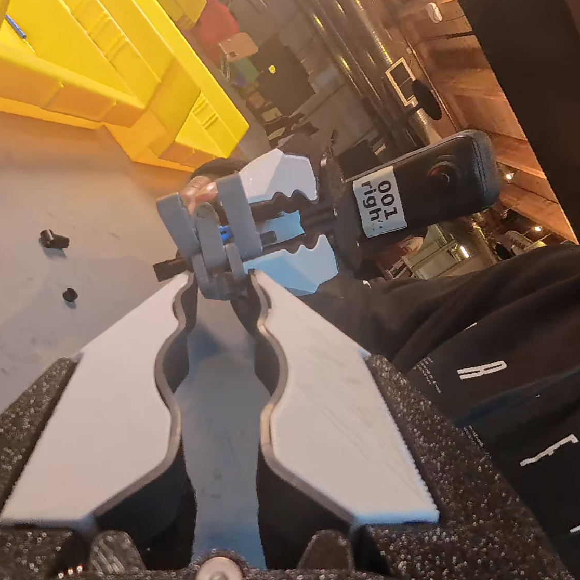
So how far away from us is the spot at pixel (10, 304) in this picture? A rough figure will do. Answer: 18 cm.
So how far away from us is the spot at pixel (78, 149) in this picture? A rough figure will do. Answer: 34 cm.
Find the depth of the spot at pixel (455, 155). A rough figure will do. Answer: 26 cm.
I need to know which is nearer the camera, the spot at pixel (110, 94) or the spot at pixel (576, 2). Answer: The spot at pixel (110, 94).
